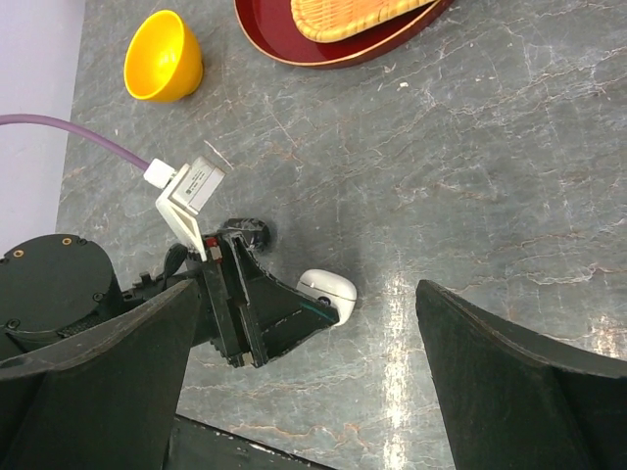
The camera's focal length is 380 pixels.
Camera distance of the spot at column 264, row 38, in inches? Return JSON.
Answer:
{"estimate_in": 17.3}
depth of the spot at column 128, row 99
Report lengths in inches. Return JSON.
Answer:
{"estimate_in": 22.9}
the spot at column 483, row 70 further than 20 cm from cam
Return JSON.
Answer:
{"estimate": true}
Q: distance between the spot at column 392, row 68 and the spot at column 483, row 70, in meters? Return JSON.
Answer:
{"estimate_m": 0.082}
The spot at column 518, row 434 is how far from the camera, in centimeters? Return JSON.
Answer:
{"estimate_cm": 7.7}
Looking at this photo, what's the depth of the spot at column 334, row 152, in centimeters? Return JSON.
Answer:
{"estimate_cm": 38.1}
